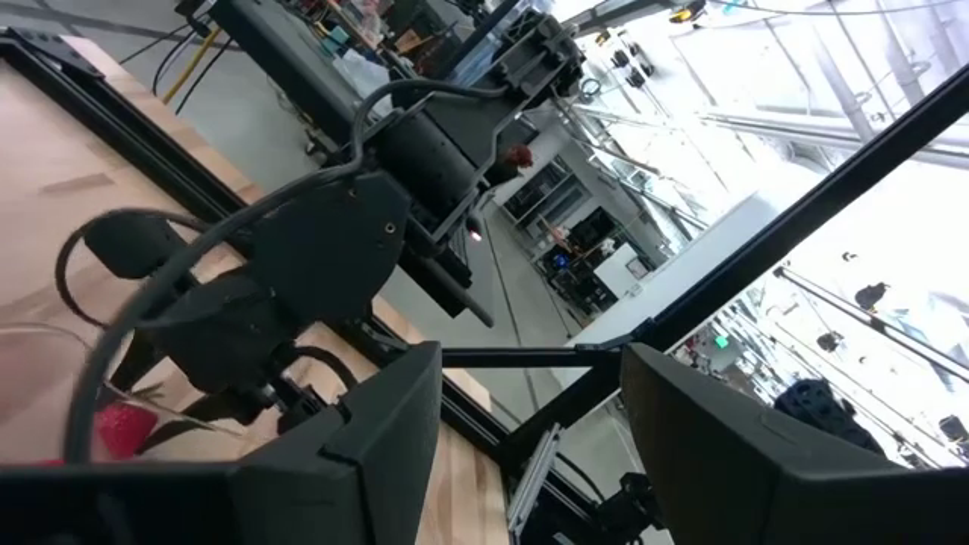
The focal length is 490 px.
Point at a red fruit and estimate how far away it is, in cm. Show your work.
Location: (126, 423)
Edge pixels: (101, 411), (143, 442)
Span in pixels = sqrt((143 - 101)^2 + (442 - 411)^2) = 52 px
Physical span: about 3.1 cm
Distance = focal length * physical span / span in pixels = 490 * 3.1 / 52 = 29.2 cm
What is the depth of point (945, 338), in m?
3.164
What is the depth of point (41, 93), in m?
0.482
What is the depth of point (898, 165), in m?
0.484
